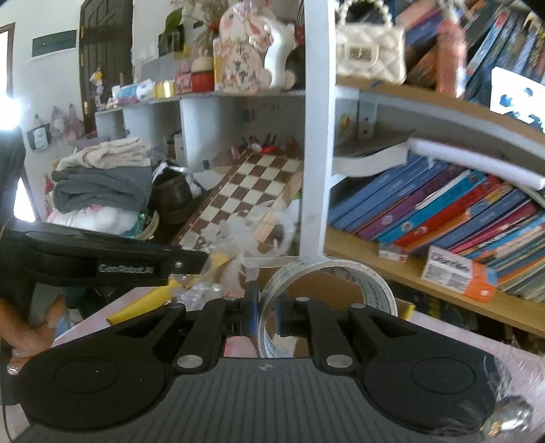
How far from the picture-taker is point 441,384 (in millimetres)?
39

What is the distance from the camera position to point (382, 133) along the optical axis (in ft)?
1.770

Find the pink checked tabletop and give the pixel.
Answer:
(477, 341)

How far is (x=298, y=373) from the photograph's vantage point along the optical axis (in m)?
0.052

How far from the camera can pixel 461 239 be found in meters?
0.347

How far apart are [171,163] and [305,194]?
31.3 cm

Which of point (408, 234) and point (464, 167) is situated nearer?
point (464, 167)

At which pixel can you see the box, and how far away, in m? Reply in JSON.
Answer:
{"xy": [316, 290], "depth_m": 0.300}

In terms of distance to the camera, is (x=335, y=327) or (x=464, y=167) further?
(x=464, y=167)

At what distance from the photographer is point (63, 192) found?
0.383 m

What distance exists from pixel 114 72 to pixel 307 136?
5.146 feet

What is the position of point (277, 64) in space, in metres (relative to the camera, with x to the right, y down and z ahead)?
(0.021, -0.265, 0.356)

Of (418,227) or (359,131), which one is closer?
(418,227)

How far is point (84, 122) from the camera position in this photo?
70.01 inches

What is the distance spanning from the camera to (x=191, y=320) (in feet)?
0.275

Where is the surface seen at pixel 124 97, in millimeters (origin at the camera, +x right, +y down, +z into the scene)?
(-519, -478, 751)

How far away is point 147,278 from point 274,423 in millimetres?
118

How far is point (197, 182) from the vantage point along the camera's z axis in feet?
2.017

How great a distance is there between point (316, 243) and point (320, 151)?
16.2cm

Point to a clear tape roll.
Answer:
[340, 276]
